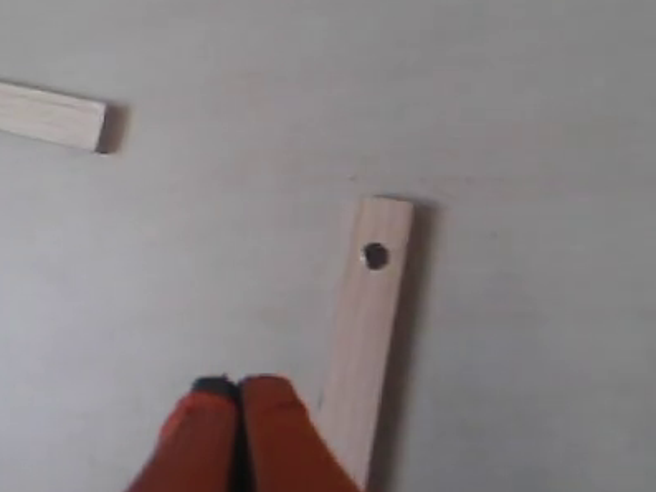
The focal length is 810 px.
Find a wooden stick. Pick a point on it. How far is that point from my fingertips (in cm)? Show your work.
Where the fingertips would meet: pixel (241, 435), depth ≈ 12.0 cm
Wooden stick: pixel (349, 410), depth ≈ 25.1 cm
Ahead = object depth - fingertip depth = 25.1 - 12.0 = 13.1 cm
Right of the fingertips ≈ 3.3 cm
Down from the fingertips ≈ 2.7 cm
Total distance = √(ahead² + right² + down²) = √(13.1² + 3.3² + 2.7²) = 13.8 cm
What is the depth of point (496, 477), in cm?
23.3
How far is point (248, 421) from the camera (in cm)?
10.0
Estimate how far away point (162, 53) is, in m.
0.291
